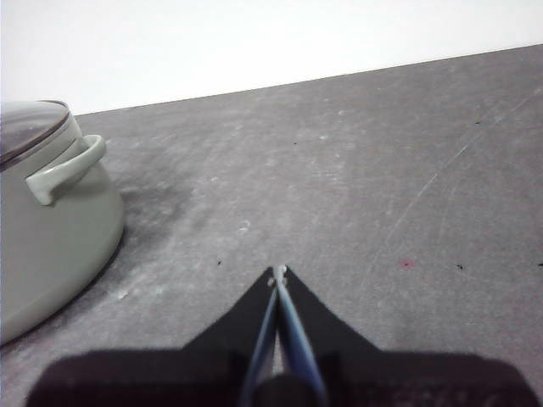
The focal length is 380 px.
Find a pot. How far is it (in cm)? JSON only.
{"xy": [63, 222], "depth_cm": 30.1}
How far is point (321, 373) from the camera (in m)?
0.068
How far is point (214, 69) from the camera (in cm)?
78.6
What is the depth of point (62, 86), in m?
0.882
